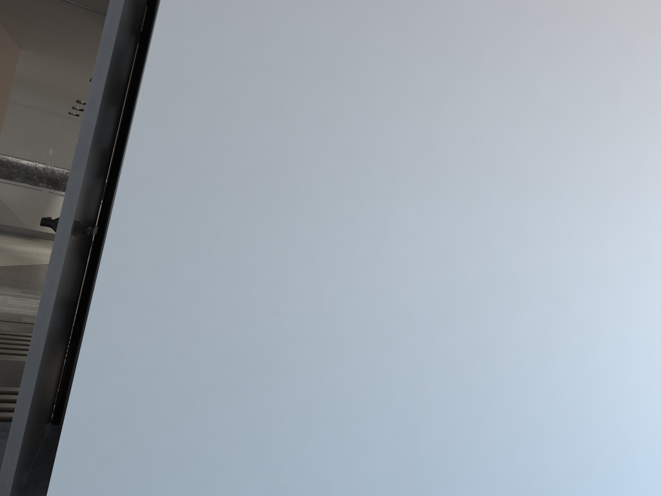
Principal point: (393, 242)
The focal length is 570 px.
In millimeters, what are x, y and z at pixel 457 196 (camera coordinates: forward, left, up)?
(1701, -195, 139)

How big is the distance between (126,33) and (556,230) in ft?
5.60

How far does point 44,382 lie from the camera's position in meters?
2.02

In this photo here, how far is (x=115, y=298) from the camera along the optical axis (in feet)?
4.39

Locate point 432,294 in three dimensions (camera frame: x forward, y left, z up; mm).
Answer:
(1686, -118, -154)

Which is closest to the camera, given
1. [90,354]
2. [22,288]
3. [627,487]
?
[90,354]

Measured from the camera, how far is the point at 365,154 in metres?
1.57

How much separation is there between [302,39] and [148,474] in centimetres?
116

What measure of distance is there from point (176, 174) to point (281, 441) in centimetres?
75

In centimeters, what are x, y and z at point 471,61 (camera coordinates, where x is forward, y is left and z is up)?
(169, -23, 54)

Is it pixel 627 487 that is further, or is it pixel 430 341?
pixel 627 487

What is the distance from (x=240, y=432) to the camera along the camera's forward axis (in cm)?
148

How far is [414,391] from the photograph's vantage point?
168 centimetres

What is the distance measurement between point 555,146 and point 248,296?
1.07 metres

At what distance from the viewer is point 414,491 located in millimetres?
1701

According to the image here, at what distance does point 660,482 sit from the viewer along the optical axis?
2133 millimetres

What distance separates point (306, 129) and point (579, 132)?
929 mm

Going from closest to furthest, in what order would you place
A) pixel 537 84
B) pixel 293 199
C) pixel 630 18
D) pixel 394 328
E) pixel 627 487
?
pixel 293 199 → pixel 394 328 → pixel 537 84 → pixel 630 18 → pixel 627 487

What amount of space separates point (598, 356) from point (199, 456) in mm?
1320

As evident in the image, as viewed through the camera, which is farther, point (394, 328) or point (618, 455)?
point (618, 455)

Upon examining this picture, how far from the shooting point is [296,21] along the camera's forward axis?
1473 millimetres

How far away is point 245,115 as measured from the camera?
1436 millimetres

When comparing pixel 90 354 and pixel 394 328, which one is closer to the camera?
pixel 90 354
